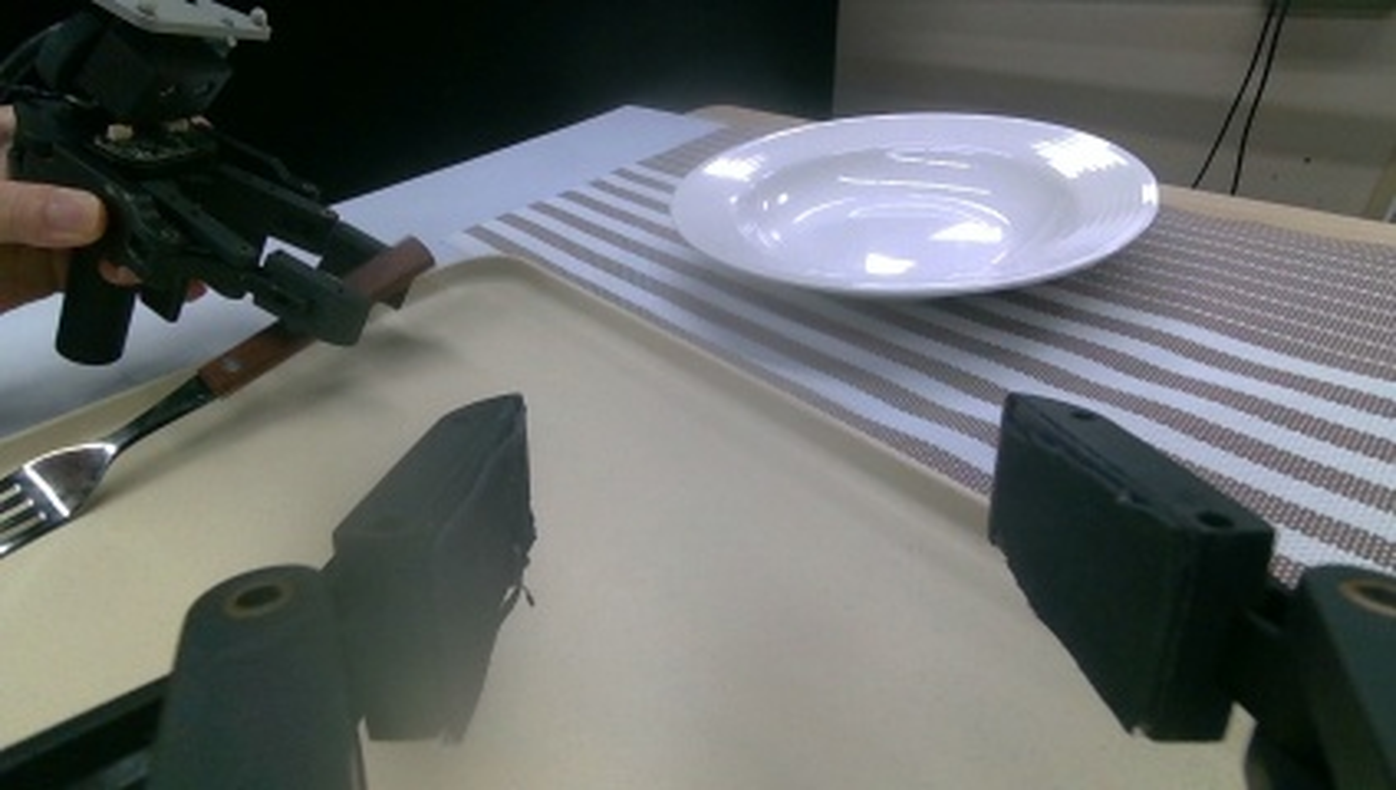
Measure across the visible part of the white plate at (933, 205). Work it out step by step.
True span ≈ 20.3 cm
Edge pixels: (673, 204), (1157, 204)
Apparent span = 1157 - 673 = 484 px
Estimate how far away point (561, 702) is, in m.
0.172
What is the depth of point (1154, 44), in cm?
119.4
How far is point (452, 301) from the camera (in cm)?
35.2
